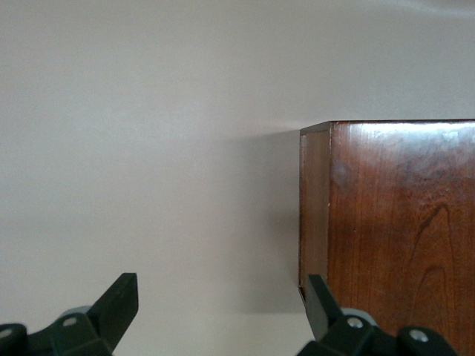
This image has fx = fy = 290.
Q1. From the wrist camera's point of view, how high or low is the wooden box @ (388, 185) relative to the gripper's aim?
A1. up by 1.4 in

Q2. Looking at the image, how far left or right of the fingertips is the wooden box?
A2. right by 8.4 in

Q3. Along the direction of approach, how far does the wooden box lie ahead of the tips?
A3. approx. 9.1 in

